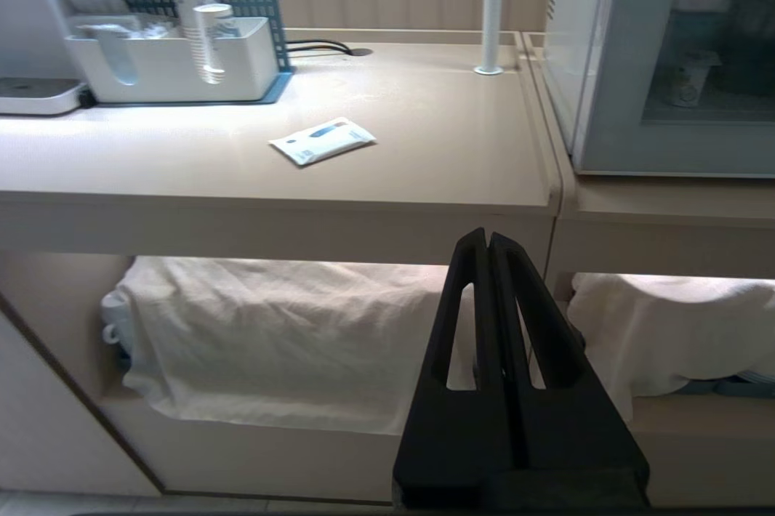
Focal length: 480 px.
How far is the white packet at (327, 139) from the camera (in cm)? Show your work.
True size ~ 12.1 cm
Opposite edges: (285, 153), (362, 128)
Size in pixels = sqrt((362 - 285)**2 + (153 - 128)**2) = 81 px
Depth = focal length * true size / size in pixels = 480 * 12.1 / 81 = 71.7 cm
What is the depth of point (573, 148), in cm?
62.3
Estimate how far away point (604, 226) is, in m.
0.577
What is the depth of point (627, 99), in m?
0.536
